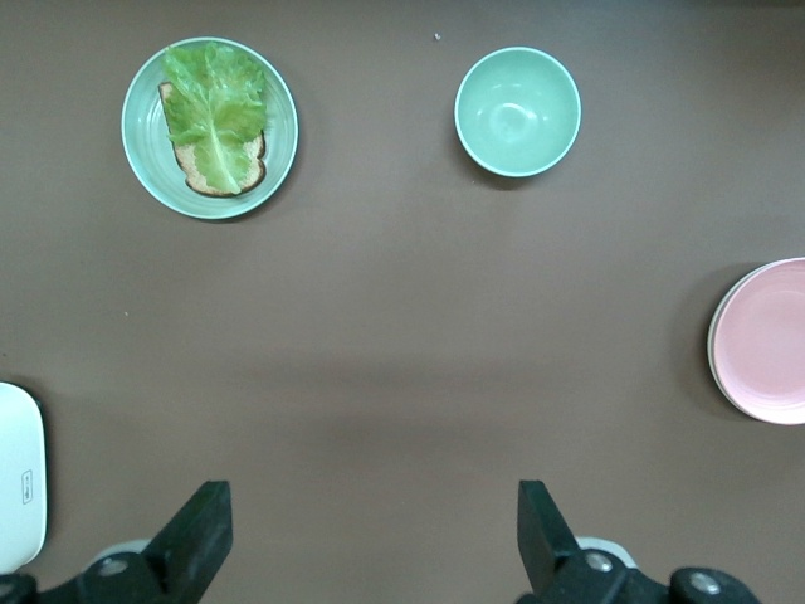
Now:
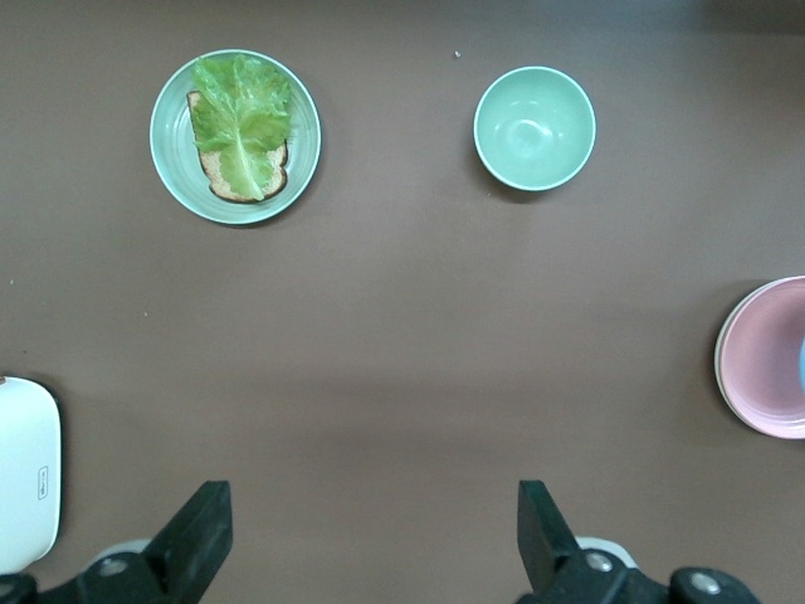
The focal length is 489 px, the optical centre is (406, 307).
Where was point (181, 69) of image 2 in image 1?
[151, 59]
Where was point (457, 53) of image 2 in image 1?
[437, 35]
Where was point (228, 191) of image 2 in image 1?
[204, 186]
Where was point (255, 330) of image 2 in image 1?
[238, 327]
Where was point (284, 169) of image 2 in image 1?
[262, 160]
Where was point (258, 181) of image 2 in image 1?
[234, 174]
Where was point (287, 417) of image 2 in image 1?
[273, 414]
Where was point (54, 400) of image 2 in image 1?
[36, 403]
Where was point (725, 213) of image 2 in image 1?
[717, 195]
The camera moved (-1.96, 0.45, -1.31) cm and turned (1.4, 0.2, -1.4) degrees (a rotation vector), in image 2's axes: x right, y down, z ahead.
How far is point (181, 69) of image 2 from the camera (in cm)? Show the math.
In image 1: (151, 59)
Lens distortion: small
Corrected for the turn = (151, 59) rotated by (-1.4, -0.2, 1.4) degrees = (158, 67)
Shift in x = 158 - 181 = -23 px
Pixels from centre = 158 - 406 = -248 px
Depth = (focal length * move right - pixels from centre * move ahead) / shift = (489 * (-1.96) - (-248) * (-1.31)) / (-23) = (-958.44 - 324.88) / (-23) = -1283.32 / (-23) = 55.8 cm
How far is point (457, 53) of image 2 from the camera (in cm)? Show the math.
In image 1: (437, 35)
Lens distortion: small
Corrected for the turn = (437, 35) rotated by (-1.4, -0.2, 1.4) degrees = (441, 51)
Shift in x = 441 - 457 = -16 px
Pixels from centre = 441 - 406 = 35 px
Depth = (focal length * move right - pixels from centre * move ahead) / shift = (489 * (-1.96) - 35 * (-1.31)) / (-16) = (-958.44 - (-45.85)) / (-16) = -912.59 / (-16) = 57.0 cm
